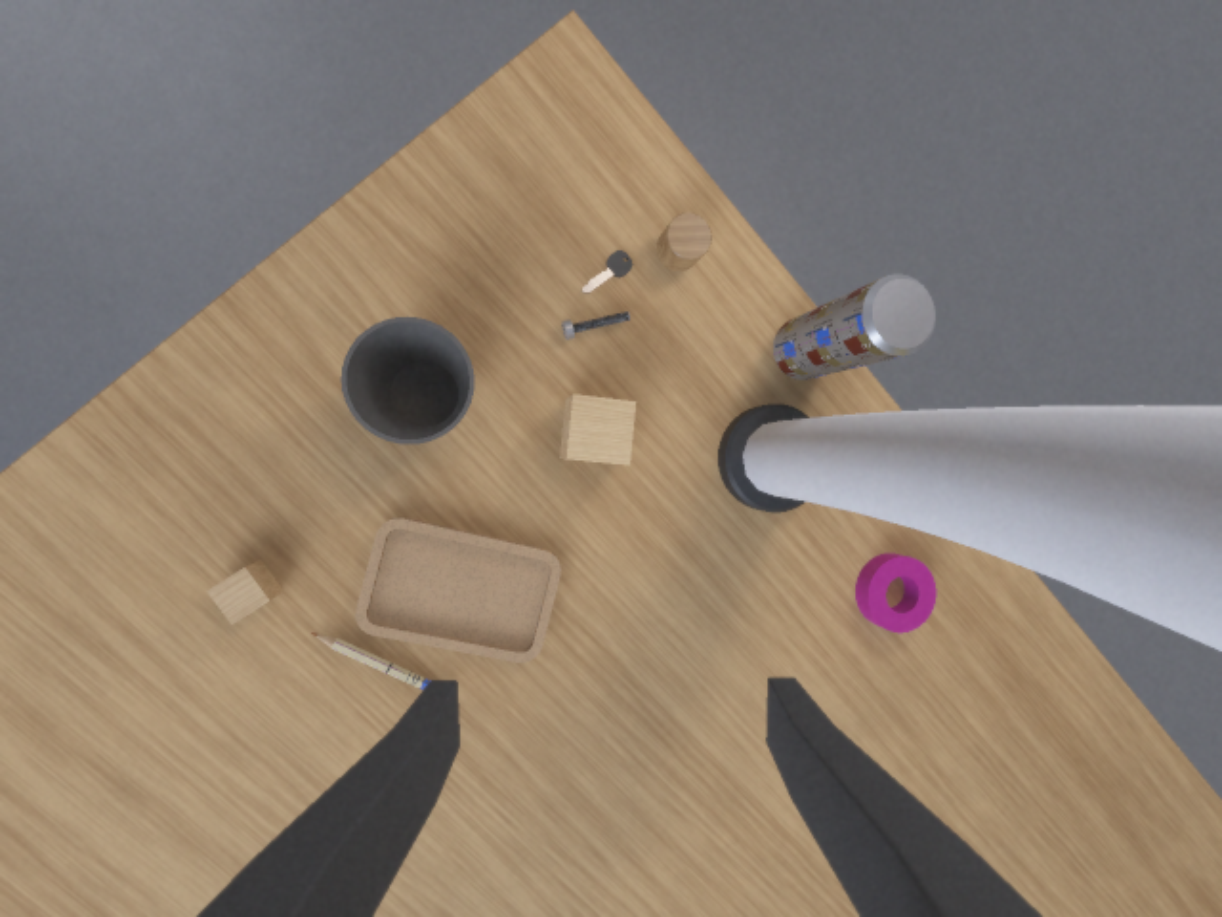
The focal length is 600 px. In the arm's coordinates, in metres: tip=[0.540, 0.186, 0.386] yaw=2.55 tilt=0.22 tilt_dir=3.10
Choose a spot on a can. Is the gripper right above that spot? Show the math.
Can: at (858, 329)
Where the gripper would land: (530, 530)
Error right in the picture: about 0.207 m
Error up in the picture: about 0.139 m
Picture right, in the arm's axes = (cos(yaw), sin(yaw)) = (cos(2.55), sin(2.55)) = (-0.830, 0.558)
Picture up, in the arm's axes = (-sin(yaw), cos(yaw)) = (-0.558, -0.830)
Move = error right * picture right + error up * picture up = 0.207 * (-0.830, 0.558) + 0.139 * (-0.558, -0.830) = (-0.249, 0.000) m
Target = tip + move = (0.540, 0.186) + (-0.249, 0.000) = (0.291, 0.186) m
Length of the move = sqrt((-0.249)^2 + 0.000^2) = 0.249 m
Lined up (within 0.02 m)? 0.249 >= 0.02, so no
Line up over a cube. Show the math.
Cube: at (598, 430)
Where the gripper would land: (530, 530)
Error right in the picture: about 0.047 m
Error up in the picture: about 0.076 m
Picture right, in the arm's axes = (cos(yaw), sin(yaw)) = (cos(2.55), sin(2.55)) = (-0.830, 0.558)
Picture up, in the arm's axes = (-sin(yaw), cos(yaw)) = (-0.558, -0.830)
Move = error right * picture right + error up * picture up = 0.047 * (-0.830, 0.558) + 0.076 * (-0.558, -0.830) = (-0.081, -0.037) m
Target = tip + move = (0.540, 0.186) + (-0.081, -0.037) = (0.459, 0.149) m
Length of the move = sqrt((-0.081)^2 + (-0.037)^2) = 0.089 m
Lined up before moving (within 0.02 m)? 0.089 >= 0.02, so no
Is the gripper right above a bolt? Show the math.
Bolt: at (592, 323)
Where the gripper would land: (530, 530)
Error right in the picture: about 0.050 m
Error up in the picture: about 0.162 m
Picture right, in the arm's axes = (cos(yaw), sin(yaw)) = (cos(2.55), sin(2.55)) = (-0.830, 0.558)
Picture up, in the arm's axes = (-sin(yaw), cos(yaw)) = (-0.558, -0.830)
Move = error right * picture right + error up * picture up = 0.050 * (-0.830, 0.558) + 0.162 * (-0.558, -0.830) = (-0.132, -0.107) m
Target = tip + move = (0.540, 0.186) + (-0.132, -0.107) = (0.408, 0.079) m
Length of the move = sqrt((-0.132)^2 + (-0.107)^2) = 0.170 m
Lined up (within 0.02 m)? 0.170 >= 0.02, so no
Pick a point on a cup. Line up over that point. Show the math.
Cup: at (407, 381)
Where the gripper would land: (530, 530)
Error right in the picture: about -0.090 m
Error up in the picture: about 0.116 m
Picture right, in the arm's axes = (cos(yaw), sin(yaw)) = (cos(2.55), sin(2.55)) = (-0.830, 0.558)
Picture up, in the arm's axes = (-sin(yaw), cos(yaw)) = (-0.558, -0.830)
Move = error right * picture right + error up * picture up = -0.090 * (-0.830, 0.558) + 0.116 * (-0.558, -0.830) = (0.010, -0.147) m
Target = tip + move = (0.540, 0.186) + (0.010, -0.147) = (0.550, 0.039) m
Length of the move = sqrt(0.010^2 + (-0.147)^2) = 0.147 m
Lined up before moving (within 0.02 m)? 0.147 >= 0.02, so no
